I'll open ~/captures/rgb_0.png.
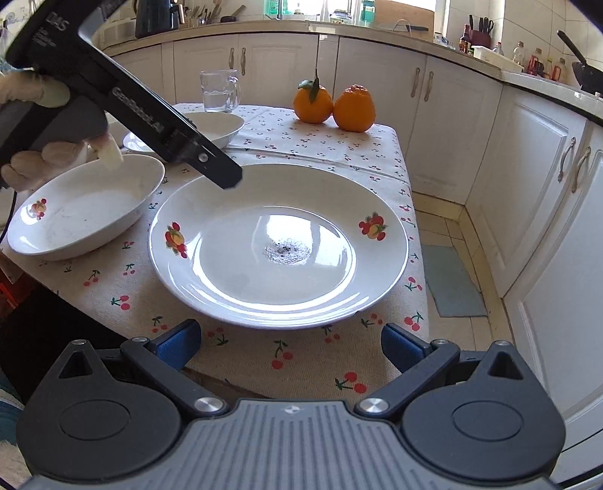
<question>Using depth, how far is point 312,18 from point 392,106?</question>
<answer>about 0.794m</answer>
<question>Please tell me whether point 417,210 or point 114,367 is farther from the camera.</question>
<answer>point 417,210</answer>
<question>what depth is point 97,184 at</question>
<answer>about 0.267m</answer>
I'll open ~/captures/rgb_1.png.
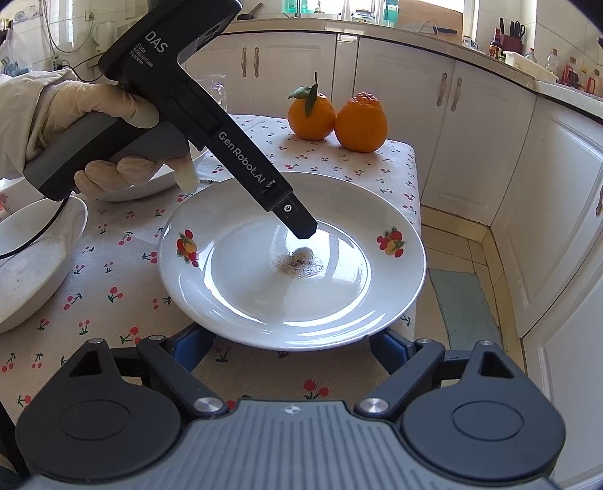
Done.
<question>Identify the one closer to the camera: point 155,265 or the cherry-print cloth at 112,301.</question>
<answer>the cherry-print cloth at 112,301</answer>
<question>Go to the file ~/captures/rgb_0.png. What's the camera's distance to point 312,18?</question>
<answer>about 1.172m</answer>
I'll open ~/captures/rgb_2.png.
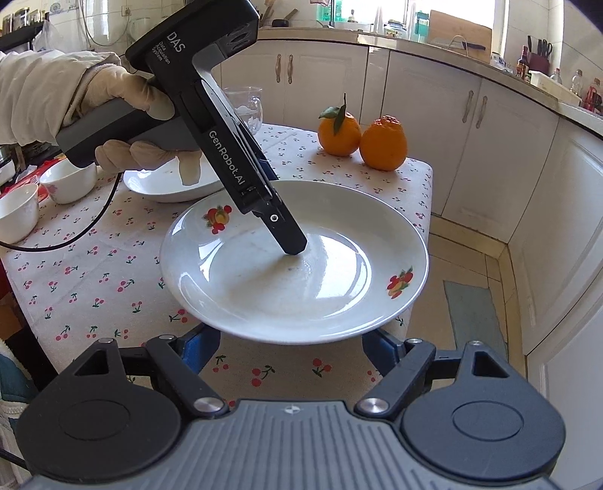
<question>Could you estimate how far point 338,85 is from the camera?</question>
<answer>about 1.027m</answer>
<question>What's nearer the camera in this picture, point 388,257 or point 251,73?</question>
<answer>point 388,257</answer>
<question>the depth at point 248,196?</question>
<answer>about 0.155m</answer>
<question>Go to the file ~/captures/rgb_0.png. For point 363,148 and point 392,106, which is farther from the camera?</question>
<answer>point 392,106</answer>
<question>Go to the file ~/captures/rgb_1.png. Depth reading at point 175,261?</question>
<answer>about 0.153m</answer>
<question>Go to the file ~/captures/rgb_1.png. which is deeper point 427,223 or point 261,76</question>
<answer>point 427,223</answer>
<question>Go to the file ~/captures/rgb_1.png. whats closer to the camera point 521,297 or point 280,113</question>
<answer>point 521,297</answer>
